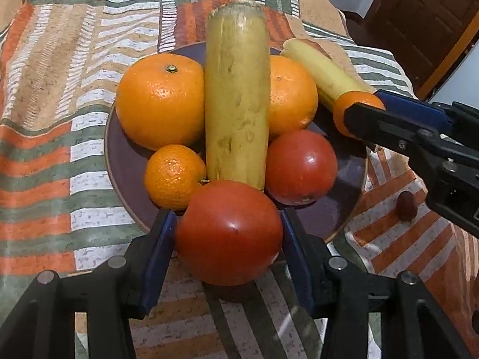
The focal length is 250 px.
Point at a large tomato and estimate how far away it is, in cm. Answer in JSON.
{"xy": [229, 232], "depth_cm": 9.4}
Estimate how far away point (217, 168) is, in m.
0.132
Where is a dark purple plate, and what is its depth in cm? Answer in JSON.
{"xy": [322, 219], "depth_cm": 15.4}
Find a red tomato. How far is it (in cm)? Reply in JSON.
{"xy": [302, 162], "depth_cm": 13.7}
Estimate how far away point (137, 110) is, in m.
0.136
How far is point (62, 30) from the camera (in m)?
0.215
